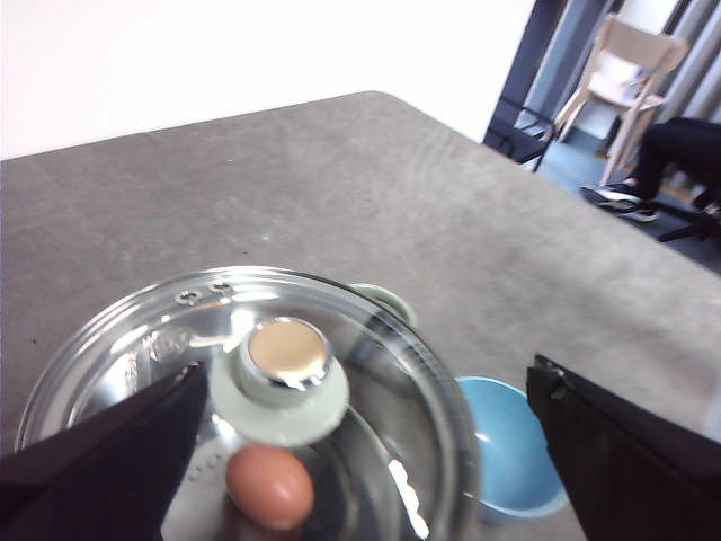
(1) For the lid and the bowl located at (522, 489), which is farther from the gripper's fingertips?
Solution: The lid
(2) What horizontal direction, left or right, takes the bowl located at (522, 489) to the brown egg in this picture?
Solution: Left
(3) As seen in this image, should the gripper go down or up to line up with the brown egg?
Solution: Down
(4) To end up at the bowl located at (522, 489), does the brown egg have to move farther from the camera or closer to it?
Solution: Closer
